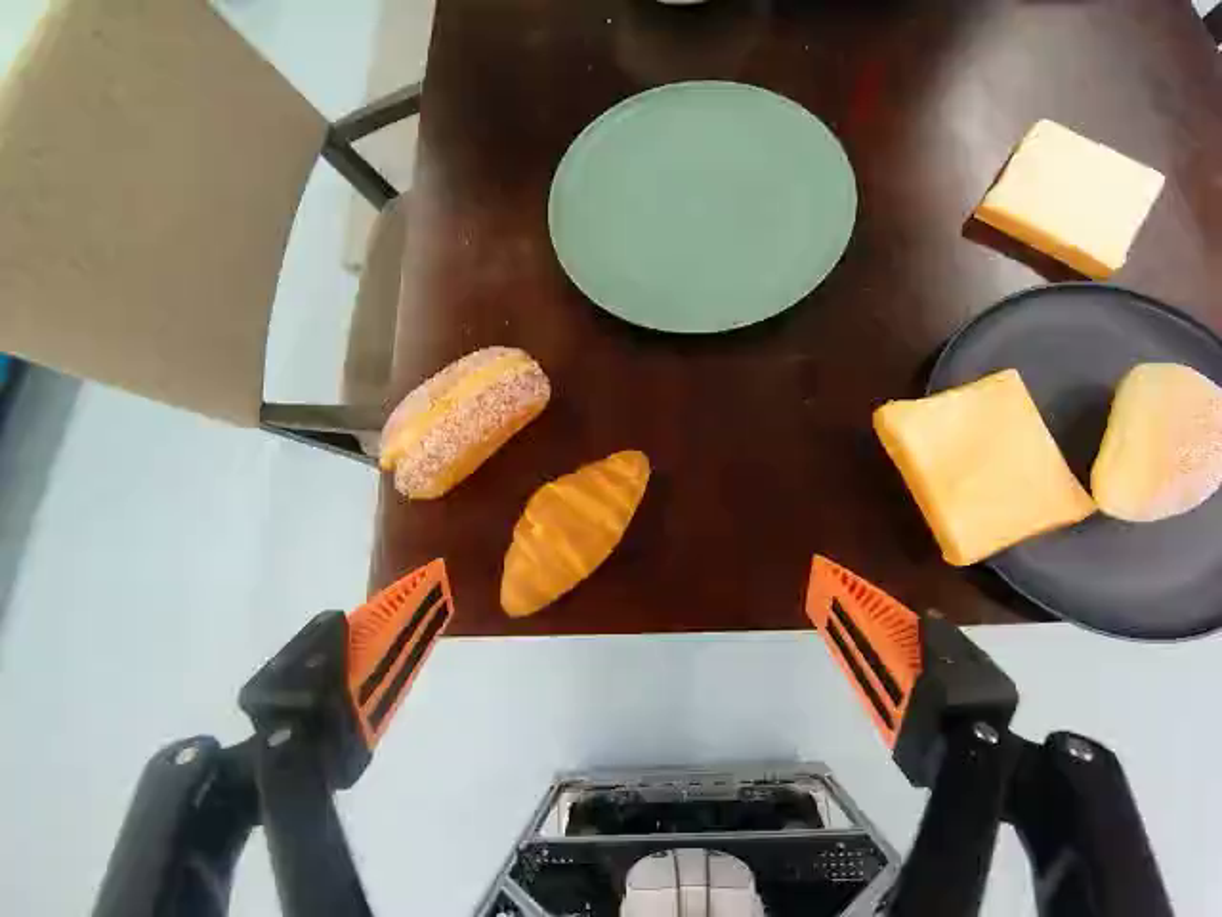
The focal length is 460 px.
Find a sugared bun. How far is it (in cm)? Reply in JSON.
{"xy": [464, 421], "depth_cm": 31.0}
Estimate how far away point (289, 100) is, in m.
0.582
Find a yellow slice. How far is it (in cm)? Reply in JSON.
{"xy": [982, 469], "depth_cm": 29.1}
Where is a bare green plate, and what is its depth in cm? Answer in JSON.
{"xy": [701, 207], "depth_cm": 38.7}
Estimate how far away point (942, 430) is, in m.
0.295
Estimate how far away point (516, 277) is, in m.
0.396
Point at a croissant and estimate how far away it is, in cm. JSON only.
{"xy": [575, 535], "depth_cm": 29.8}
